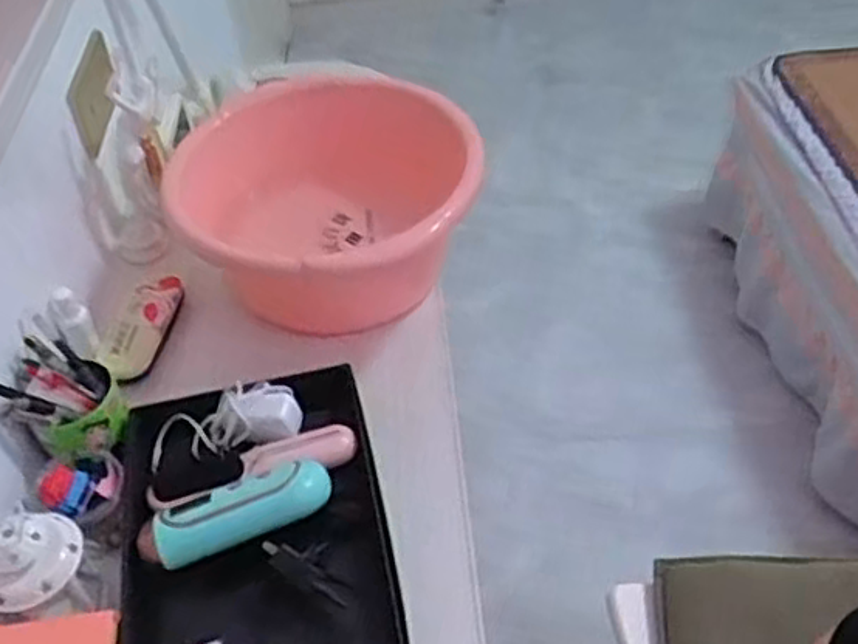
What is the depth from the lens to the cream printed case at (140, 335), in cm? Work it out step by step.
Edges: (176, 275), (117, 381)
Real size parallel to the image plane ≈ 13.4 cm
Size in pixels = √((176 - 117)² + (381 - 275)²) = 121 px
Focal length ≈ 920 px
Depth = focal length · real size / size in pixels = 920 · 13.4 / 121 = 101.9 cm
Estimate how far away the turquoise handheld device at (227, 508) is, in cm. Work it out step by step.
Edges: (145, 558), (332, 485)
Real size parallel to the image plane ≈ 17.1 cm
Size in pixels = √((332 - 145)² + (558 - 485)²) = 201 px
Depth = focal length · real size / size in pixels = 920 · 17.1 / 201 = 78.3 cm
